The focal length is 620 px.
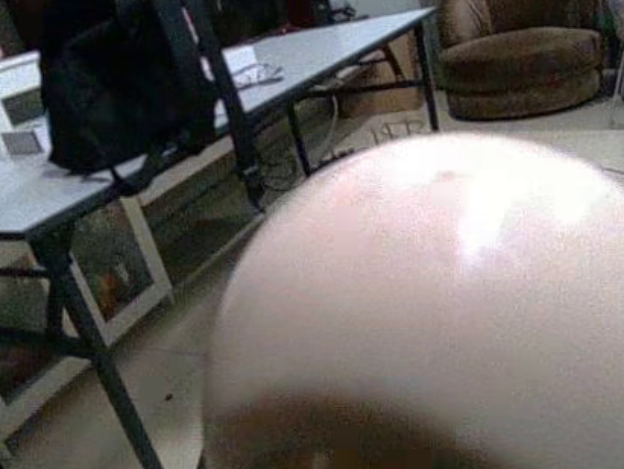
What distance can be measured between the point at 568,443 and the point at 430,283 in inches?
1.36

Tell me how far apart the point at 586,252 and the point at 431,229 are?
2.9 cm

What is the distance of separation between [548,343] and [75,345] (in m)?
0.88

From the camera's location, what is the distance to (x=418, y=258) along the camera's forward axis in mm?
112

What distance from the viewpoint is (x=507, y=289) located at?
0.350 ft

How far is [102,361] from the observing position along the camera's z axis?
88.0cm

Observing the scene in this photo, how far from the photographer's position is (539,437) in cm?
5.9

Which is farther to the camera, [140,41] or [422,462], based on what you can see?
[140,41]

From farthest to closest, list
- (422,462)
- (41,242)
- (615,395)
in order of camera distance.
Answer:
1. (41,242)
2. (615,395)
3. (422,462)

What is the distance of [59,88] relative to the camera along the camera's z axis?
0.89m

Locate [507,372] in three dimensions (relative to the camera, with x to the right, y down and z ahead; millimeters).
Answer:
(20, 14, 61)

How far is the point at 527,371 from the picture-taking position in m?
0.06

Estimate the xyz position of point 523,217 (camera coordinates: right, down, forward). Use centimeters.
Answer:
(4.1, -0.3, 11.8)

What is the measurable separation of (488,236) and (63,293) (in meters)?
0.82

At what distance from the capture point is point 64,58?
0.88 meters

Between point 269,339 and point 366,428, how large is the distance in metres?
0.05

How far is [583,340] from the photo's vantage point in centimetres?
10.2

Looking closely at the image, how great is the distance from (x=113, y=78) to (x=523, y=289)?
0.90m

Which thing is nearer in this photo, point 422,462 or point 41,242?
point 422,462

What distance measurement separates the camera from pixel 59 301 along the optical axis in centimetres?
88.8

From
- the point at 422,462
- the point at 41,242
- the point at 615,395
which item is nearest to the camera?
the point at 422,462

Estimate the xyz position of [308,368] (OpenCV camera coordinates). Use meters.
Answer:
(-0.001, 0.024, 0.110)

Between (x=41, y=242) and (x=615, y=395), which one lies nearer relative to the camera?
(x=615, y=395)
